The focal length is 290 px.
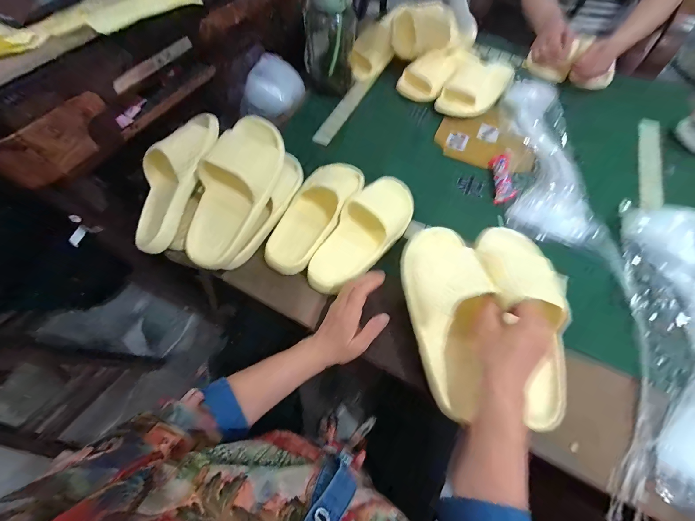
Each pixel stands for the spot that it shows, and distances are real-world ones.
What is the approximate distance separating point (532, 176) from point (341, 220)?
16.23 inches

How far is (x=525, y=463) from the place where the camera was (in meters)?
0.30

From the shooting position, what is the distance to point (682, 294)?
0.45 metres

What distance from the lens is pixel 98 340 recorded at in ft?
3.07

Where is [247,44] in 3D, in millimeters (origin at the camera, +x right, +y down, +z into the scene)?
(-207, -447, 607)

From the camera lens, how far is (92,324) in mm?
929

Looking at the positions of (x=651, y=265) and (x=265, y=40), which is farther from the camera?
(x=265, y=40)

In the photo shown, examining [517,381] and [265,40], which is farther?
[265,40]

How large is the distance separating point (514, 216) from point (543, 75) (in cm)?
49.7

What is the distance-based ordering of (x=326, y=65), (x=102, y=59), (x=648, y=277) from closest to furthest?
(x=102, y=59)
(x=648, y=277)
(x=326, y=65)

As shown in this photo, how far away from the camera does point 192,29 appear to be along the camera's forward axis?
474 mm

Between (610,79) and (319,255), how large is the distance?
89.8cm

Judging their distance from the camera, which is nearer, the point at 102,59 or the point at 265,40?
the point at 102,59

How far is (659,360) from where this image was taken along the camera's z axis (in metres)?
0.41

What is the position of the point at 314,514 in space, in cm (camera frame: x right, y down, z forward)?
(-2.5, 19.5, 22.5)

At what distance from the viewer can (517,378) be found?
0.33 meters

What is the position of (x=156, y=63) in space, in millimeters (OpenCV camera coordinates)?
(-291, -301, 446)

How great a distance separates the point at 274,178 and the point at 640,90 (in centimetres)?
114.5

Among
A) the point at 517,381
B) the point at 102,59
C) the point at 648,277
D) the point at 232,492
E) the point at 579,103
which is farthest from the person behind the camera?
the point at 579,103

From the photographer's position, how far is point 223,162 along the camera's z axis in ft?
1.52

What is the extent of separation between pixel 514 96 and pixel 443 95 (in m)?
0.17

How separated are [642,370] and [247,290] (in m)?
0.58

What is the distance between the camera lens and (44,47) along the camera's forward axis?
341 mm
